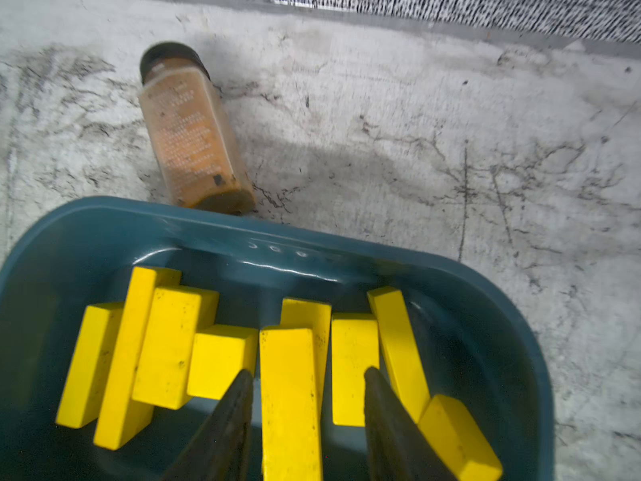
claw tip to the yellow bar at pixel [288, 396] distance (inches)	1.8
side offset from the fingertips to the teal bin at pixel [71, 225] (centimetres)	left by 11.9
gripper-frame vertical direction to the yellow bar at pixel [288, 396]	down
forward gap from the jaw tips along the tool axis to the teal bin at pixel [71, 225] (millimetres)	58
